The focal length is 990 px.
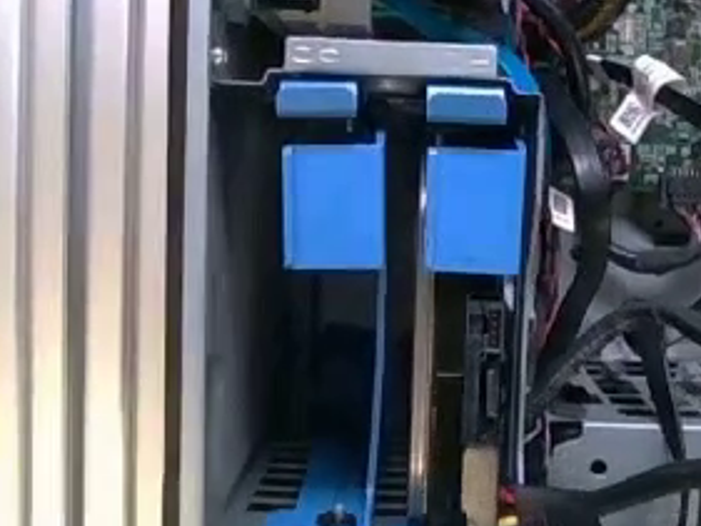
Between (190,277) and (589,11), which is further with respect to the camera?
(589,11)

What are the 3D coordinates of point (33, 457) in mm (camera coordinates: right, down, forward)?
(-117, 72, 378)

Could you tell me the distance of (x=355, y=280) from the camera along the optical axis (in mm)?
356

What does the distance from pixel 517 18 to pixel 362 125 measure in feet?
0.22

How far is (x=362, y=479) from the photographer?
0.28 meters

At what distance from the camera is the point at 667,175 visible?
334 millimetres

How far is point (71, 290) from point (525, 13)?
0.662 feet

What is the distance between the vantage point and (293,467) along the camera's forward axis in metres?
0.30

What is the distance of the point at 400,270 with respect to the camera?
22.2 cm

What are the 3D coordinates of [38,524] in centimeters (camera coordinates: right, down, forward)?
(-11.6, 9.8, 38.1)

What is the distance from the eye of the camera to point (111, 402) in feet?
1.23

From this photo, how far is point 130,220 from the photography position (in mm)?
368

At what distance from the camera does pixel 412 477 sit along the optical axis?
223 millimetres

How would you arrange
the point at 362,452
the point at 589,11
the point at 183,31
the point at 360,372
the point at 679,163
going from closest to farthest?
the point at 183,31
the point at 589,11
the point at 362,452
the point at 679,163
the point at 360,372

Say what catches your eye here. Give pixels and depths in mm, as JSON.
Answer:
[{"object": "disk", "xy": [465, 385], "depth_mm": 215}]

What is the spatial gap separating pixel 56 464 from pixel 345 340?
0.391 feet

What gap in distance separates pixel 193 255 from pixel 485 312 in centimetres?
6.3

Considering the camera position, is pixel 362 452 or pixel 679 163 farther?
pixel 679 163
